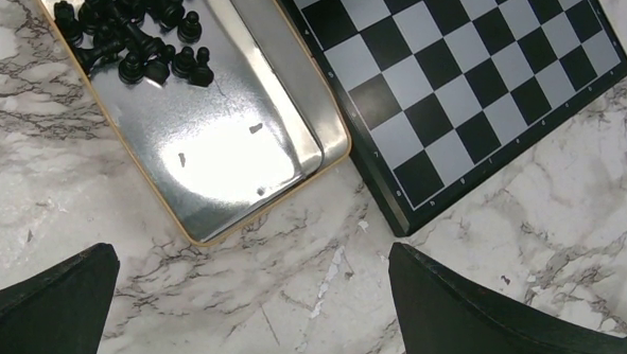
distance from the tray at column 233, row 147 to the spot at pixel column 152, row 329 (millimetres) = 126
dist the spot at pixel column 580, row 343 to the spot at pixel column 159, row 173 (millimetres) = 255
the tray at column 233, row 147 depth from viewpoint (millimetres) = 304
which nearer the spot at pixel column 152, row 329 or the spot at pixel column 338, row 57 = spot at pixel column 152, row 329
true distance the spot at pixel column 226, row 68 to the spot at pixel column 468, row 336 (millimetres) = 259
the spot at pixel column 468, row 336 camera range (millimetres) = 92
